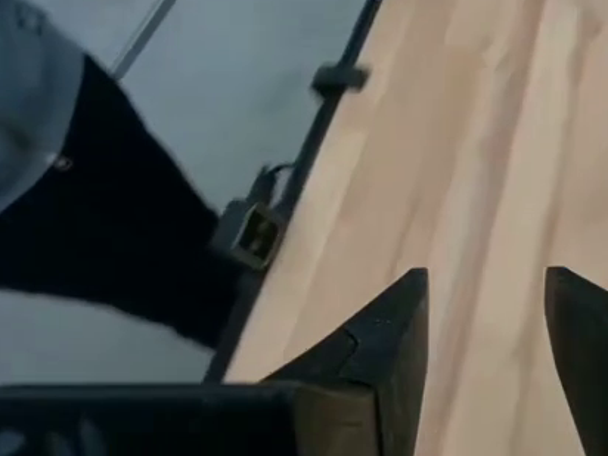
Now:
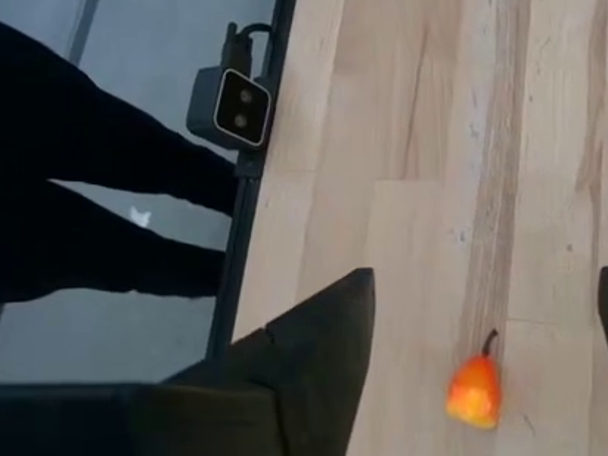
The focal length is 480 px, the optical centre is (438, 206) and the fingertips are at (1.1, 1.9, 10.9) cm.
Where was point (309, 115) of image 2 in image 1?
[310, 249]
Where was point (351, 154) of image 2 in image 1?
[338, 290]
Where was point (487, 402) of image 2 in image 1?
out of view
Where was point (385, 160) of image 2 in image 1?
[365, 300]
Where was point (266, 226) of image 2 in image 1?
[256, 330]
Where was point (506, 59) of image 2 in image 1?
[475, 238]
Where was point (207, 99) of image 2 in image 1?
[232, 228]
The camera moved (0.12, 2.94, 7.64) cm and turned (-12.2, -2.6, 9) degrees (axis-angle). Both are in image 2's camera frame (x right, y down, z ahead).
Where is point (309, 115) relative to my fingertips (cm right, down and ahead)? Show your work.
Same point in image 1: (310, 249)
Lens distortion: small
Without the rotation = (310, 249) rotated by (12.2, 2.6, -9) degrees = (333, 165)
Disparity in y = 165 - 115 = 50 px
Pixels from centre = 165 - 206 = -41 px
Depth = (focal length · move down - pixels from centre · move ahead) / disparity = (480 · 2.94 - (-41) · 7.64) / 50 = (1411.2 - (-313.24)) / 50 = 1724.44 / 50 = 34.5 cm
Right of the camera = (x - centre x) · depth / focal length = (309 - 438) · 34.5 / 480 = -9.3 cm
Down from the camera = (y - centre y) · depth / focal length = (115 - 206) · 34.5 / 480 = -6.5 cm
From the fingertips = (right, down, depth) - fingertips = (-9.3, -6.5, 34.5) - (1.1, 1.9, 10.9) = (-10.4, -8.4, 23.6) cm
Is that point where the fingertips would close? no
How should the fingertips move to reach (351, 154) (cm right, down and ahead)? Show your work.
Same point in image 1: (338, 290)
Lens distortion: small
Without the rotation = (338, 290) rotated by (12.2, 2.6, -9) degrees = (368, 200)
Disparity in y = 200 - 154 = 46 px
Pixels from centre = 200 - 206 = -6 px
Depth = (focal length · move down - pixels from centre · move ahead) / disparity = (480 · 2.94 - (-6) · 7.64) / 46 = (1411.2 - (-45.84)) / 46 = 1457.04 / 46 = 31.7 cm
Right of the camera = (x - centre x) · depth / focal length = (351 - 438) · 31.7 / 480 = -5.7 cm
Down from the camera = (y - centre y) · depth / focal length = (154 - 206) · 31.7 / 480 = -3.4 cm
From the fingertips = (right, down, depth) - fingertips = (-5.7, -3.4, 31.7) - (1.1, 1.9, 10.9) = (-6.8, -5.3, 20.8) cm
Is that point where the fingertips would close? no
